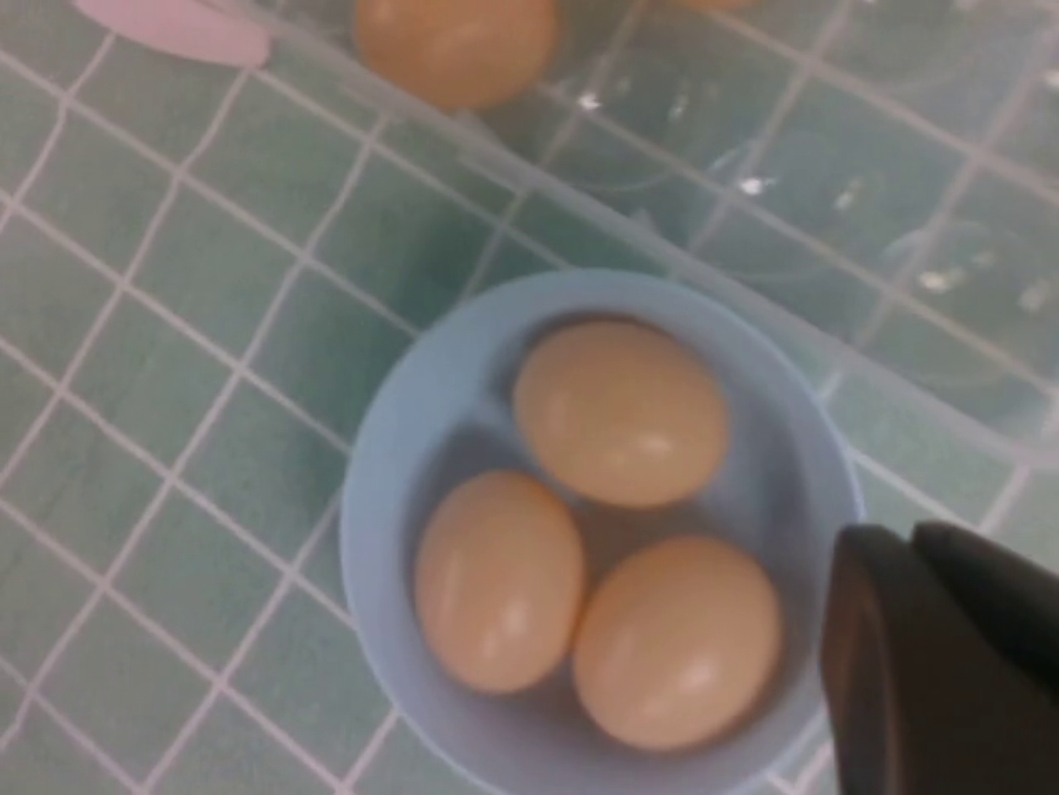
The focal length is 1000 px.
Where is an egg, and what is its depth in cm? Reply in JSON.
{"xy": [679, 646], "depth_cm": 22.1}
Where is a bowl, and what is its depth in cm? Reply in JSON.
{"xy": [439, 426], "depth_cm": 26.6}
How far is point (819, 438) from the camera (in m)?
0.231
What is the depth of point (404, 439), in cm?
25.7
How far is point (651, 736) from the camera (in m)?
0.224
